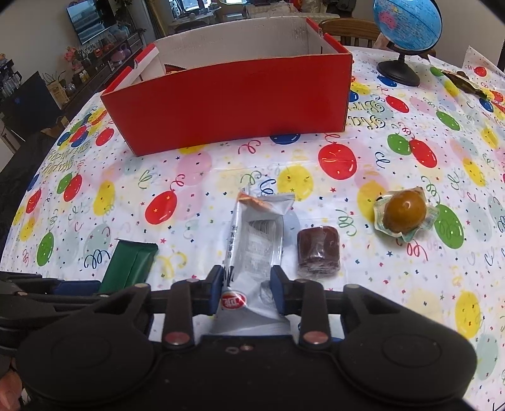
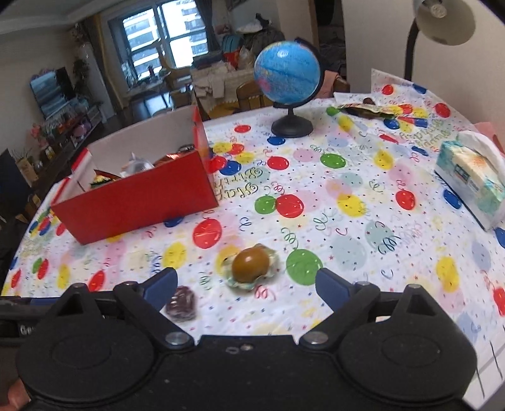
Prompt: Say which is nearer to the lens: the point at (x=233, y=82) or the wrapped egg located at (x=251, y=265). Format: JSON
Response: {"answer": "wrapped egg located at (x=251, y=265)"}

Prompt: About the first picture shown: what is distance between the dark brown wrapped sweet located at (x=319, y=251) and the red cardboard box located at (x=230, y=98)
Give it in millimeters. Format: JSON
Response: {"answer_mm": 171}

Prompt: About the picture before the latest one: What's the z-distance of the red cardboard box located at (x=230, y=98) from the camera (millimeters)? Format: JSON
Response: {"answer_mm": 220}

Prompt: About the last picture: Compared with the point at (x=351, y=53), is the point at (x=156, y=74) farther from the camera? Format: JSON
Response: {"answer": true}

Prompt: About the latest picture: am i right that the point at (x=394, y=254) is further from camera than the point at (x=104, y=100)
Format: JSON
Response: {"answer": false}

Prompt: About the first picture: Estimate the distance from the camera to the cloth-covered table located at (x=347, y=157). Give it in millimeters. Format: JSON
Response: {"answer_mm": 237}

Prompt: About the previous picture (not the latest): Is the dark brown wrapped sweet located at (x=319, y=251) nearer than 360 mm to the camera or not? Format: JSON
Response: {"answer": true}

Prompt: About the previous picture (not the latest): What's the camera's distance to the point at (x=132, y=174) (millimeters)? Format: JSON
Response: {"answer_mm": 274}

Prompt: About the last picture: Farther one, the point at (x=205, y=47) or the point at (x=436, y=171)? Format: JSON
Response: {"answer": "point at (x=205, y=47)"}

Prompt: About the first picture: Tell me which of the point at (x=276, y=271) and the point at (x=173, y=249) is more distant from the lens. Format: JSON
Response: {"answer": "point at (x=173, y=249)"}

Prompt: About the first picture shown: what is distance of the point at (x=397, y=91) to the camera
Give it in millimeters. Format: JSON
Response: {"answer_mm": 304}

